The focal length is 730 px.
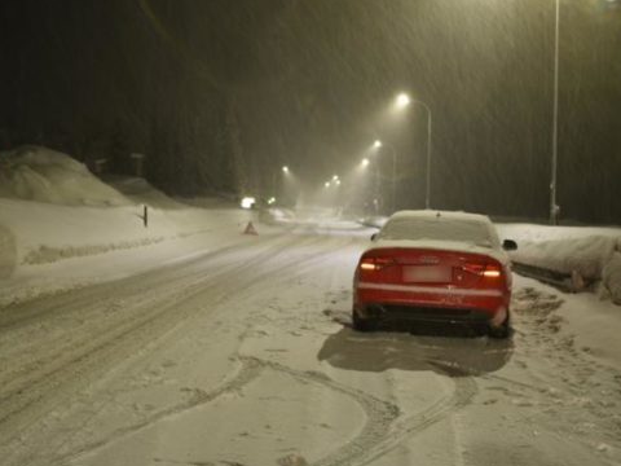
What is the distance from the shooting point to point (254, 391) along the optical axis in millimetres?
6386

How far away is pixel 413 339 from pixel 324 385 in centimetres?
259

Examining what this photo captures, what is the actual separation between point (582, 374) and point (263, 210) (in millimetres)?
66358

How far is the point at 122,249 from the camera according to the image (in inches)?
985

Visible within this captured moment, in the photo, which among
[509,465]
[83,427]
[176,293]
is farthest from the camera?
[176,293]

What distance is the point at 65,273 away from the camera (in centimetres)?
1704

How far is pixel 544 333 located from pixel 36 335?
6355 mm

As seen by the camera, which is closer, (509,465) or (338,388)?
(509,465)

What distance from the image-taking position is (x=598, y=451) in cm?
476

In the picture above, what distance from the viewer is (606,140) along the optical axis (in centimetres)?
5966

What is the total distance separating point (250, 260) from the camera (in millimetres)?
20620

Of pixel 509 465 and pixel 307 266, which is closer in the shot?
pixel 509 465

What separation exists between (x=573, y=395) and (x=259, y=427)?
2844mm

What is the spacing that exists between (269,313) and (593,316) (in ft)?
15.3

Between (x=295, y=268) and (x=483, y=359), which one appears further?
(x=295, y=268)

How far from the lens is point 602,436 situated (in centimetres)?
509

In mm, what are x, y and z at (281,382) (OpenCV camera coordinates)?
(-236, 1335, 6736)

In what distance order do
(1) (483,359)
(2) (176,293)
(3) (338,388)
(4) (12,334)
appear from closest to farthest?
(3) (338,388) → (1) (483,359) → (4) (12,334) → (2) (176,293)

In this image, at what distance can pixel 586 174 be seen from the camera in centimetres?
6192

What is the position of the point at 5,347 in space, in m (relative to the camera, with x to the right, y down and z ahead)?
(-3.20, 1.22, 8.51)

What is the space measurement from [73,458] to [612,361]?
18.4ft

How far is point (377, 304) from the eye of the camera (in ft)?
27.7

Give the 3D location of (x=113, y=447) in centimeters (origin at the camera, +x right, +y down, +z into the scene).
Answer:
(-121, 134, 490)
